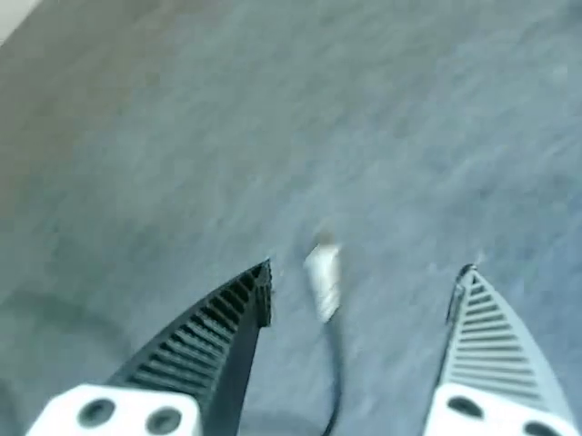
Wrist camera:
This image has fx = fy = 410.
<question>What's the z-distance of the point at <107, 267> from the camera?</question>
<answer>Somewhere near 29.9 cm.</answer>
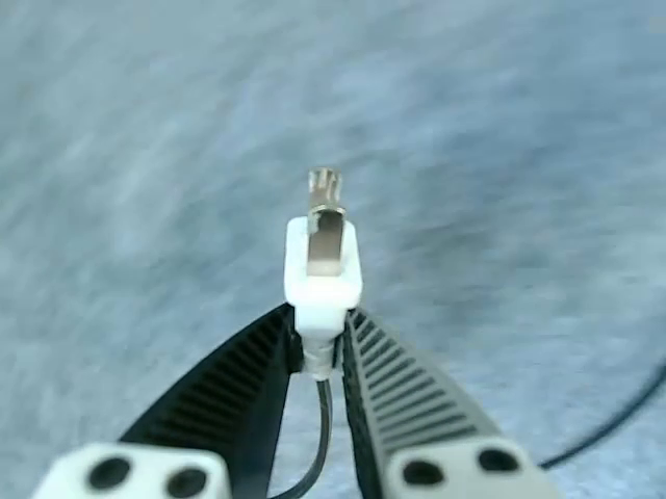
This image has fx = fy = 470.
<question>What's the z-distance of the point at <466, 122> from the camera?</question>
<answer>Somewhere near 12.4 cm.</answer>
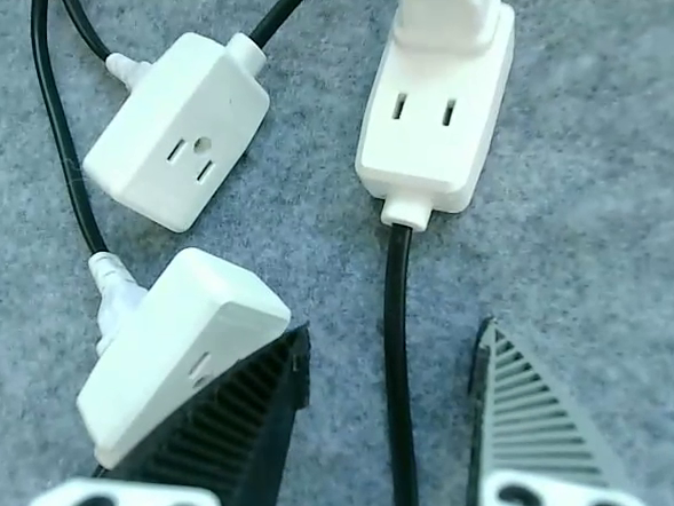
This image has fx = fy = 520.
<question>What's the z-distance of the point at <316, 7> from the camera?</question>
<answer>Somewhere near 18.8 cm.</answer>
